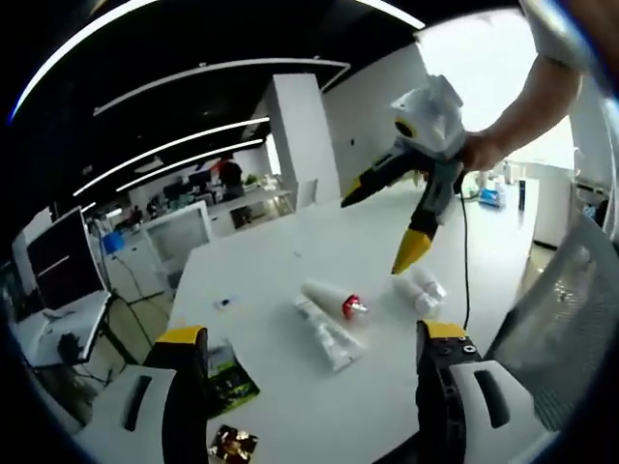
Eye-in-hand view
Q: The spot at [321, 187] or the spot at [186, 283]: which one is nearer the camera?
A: the spot at [186, 283]
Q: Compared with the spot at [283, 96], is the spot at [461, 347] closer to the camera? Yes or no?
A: yes
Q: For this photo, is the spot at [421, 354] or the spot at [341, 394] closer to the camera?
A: the spot at [421, 354]
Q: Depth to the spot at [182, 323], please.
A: about 40.2 cm
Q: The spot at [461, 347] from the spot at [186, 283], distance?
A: about 76.7 cm
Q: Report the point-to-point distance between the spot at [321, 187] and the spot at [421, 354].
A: about 308.8 cm
